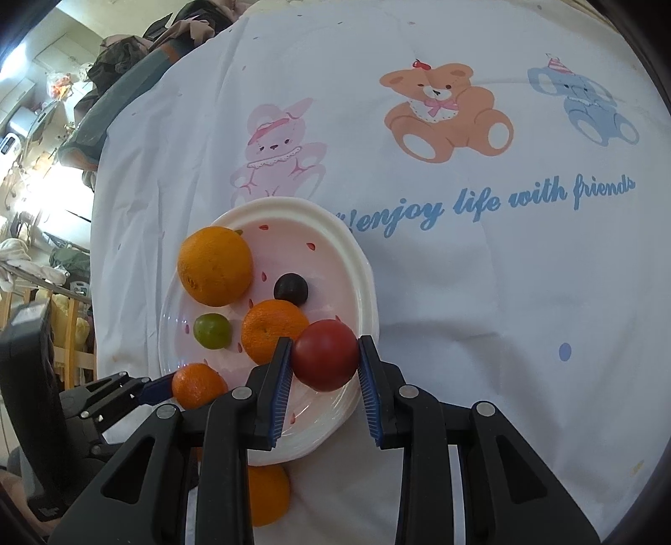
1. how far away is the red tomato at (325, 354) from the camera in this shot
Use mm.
About 100 millimetres.
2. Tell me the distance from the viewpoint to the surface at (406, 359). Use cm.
About 13.4 centimetres from the camera.
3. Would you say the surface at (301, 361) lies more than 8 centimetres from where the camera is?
yep
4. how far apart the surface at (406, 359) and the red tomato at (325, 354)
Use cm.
~5.8 centimetres
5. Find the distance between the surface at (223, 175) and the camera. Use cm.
25.2 centimetres, roughly.
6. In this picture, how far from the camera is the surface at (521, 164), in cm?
Approximately 12.5 centimetres.
